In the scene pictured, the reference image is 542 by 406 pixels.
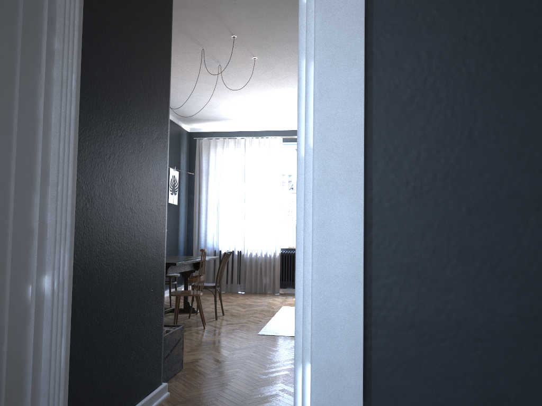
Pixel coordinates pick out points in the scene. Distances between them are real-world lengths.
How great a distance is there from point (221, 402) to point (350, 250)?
2.44m

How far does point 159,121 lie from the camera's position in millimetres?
2827

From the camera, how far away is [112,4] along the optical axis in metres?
2.25

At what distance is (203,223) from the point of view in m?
8.54

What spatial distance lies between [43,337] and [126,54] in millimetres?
1434

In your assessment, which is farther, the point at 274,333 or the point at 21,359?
the point at 274,333

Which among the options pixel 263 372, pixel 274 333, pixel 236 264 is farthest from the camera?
pixel 236 264

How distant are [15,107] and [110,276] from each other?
0.92m

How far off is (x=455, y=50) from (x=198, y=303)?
4626 mm

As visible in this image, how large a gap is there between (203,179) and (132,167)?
6146 mm

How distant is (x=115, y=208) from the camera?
2.29 m

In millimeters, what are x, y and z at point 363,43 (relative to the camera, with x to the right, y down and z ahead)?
(137, -246, 692)

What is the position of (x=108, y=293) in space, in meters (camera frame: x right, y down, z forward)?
(-0.77, 0.39, 2.24)

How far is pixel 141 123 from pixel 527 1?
2.19m

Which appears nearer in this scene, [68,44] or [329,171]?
[329,171]

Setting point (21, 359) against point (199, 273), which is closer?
point (21, 359)

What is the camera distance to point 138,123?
255 cm

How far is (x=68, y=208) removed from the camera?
1.81 metres

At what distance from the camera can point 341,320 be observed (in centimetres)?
67

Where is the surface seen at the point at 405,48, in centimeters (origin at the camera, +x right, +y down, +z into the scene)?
(20, -25, 71)

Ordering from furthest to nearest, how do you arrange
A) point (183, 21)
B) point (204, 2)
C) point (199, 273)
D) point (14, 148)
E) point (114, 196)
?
point (199, 273) → point (183, 21) → point (204, 2) → point (114, 196) → point (14, 148)

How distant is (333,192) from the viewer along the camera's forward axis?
0.69 meters

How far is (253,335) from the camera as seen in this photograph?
15.5ft
